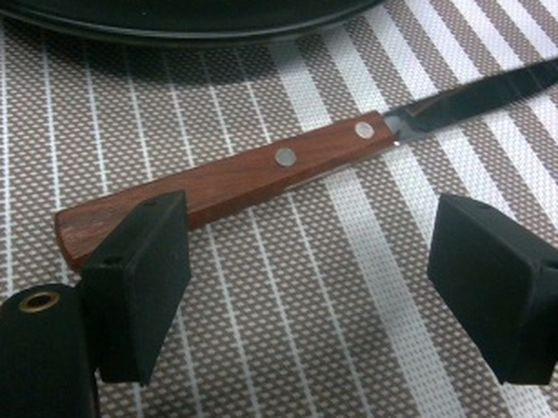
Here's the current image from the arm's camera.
### How far is point 311,71 from me, looking through this camera?
Options: 144 millimetres | 252 millimetres | 777 millimetres | 443 millimetres
144 millimetres

### Which one is closer up, the grey-and-white striped woven placemat located at 271,335 or point 553,53?
Options: the grey-and-white striped woven placemat located at 271,335 | point 553,53
the grey-and-white striped woven placemat located at 271,335

### 300 millimetres: is point 413,49 farther than that from the camera?
Options: Yes | No
No

### Quick one: point 455,53 nearer the lens than point 440,146?
Options: No | Yes
No

### please estimate depth for point 378,60
Options: 237 millimetres | 151 millimetres | 373 millimetres | 585 millimetres
151 millimetres

